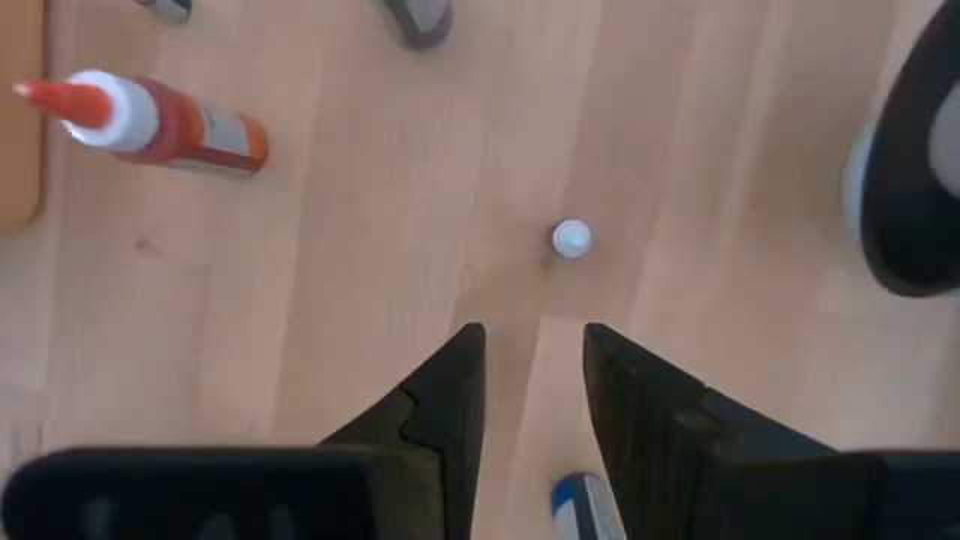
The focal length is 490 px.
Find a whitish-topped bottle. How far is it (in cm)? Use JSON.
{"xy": [570, 239], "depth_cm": 22.8}
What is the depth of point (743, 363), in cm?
26.1
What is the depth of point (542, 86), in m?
0.253
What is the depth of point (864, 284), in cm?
25.3
